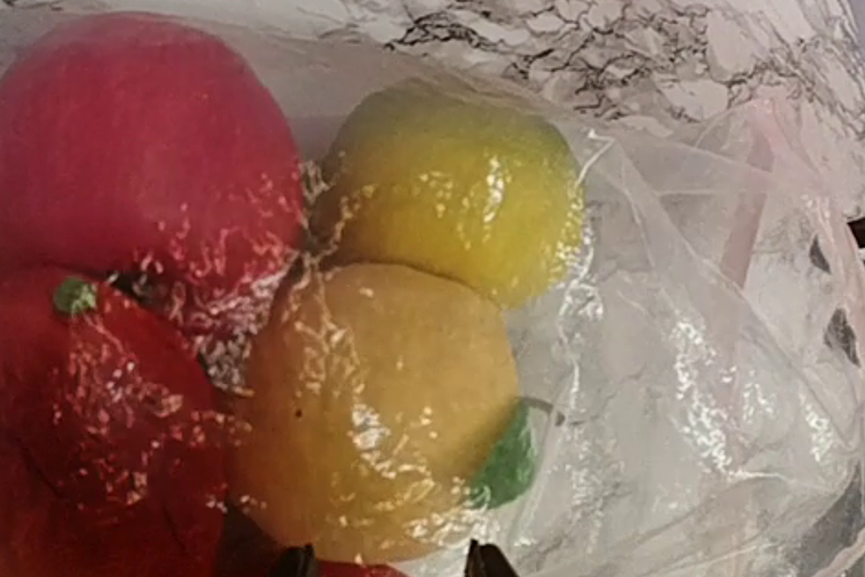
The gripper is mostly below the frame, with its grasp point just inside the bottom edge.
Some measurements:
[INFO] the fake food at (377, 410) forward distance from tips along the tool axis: 2.4 centimetres.
